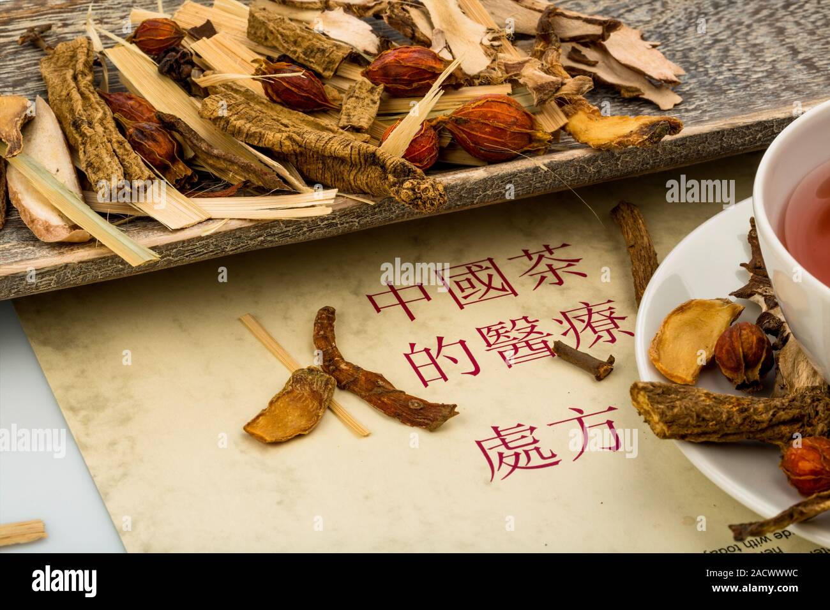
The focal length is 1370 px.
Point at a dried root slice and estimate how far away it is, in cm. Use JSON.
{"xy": [328, 155], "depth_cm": 35.2}
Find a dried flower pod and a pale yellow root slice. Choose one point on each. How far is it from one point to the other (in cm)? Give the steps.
Dried flower pod: at (495, 129), depth: about 35.8 cm
Pale yellow root slice: at (58, 166), depth: about 36.3 cm
Difference across the image: about 11.5 cm
Depth difference = 36.3 - 35.8 = 0.5 cm
Straight-line distance = sqrt(difference across the image^2 + depth difference^2) = sqrt(11.5^2 + 0.5^2) = 11.5 cm
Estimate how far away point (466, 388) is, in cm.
34.5
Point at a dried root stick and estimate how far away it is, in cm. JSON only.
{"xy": [373, 381], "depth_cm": 34.4}
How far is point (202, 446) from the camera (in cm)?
33.2
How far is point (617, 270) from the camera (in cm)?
37.7
